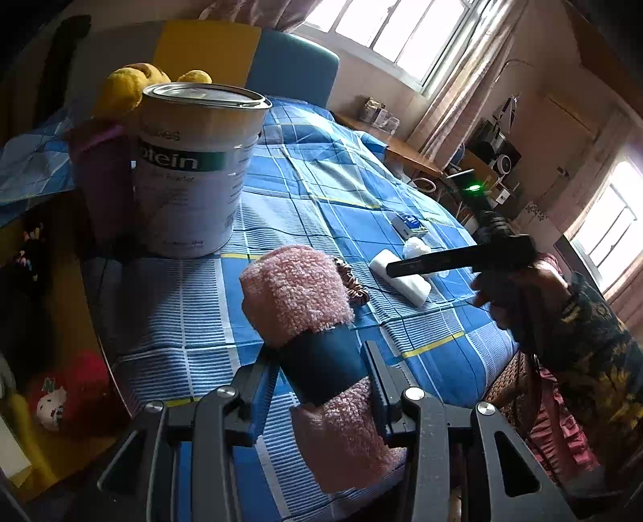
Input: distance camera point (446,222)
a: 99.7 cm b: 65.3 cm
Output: b
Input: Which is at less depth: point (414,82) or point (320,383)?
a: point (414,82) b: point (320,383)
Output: b
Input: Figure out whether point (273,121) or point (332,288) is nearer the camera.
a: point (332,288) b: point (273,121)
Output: a
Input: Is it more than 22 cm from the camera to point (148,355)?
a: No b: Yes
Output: a
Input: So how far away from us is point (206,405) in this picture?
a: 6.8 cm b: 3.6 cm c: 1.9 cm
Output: a
